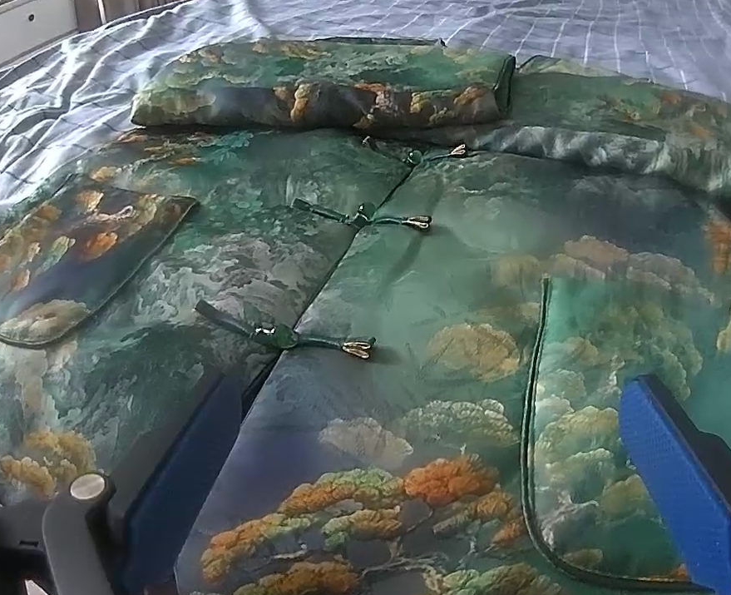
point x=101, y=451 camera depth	0.182 meters.
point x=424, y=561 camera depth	0.147 meters.
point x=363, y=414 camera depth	0.189 meters.
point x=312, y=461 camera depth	0.175 meters.
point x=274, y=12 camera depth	0.843 meters.
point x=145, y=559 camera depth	0.071 meters.
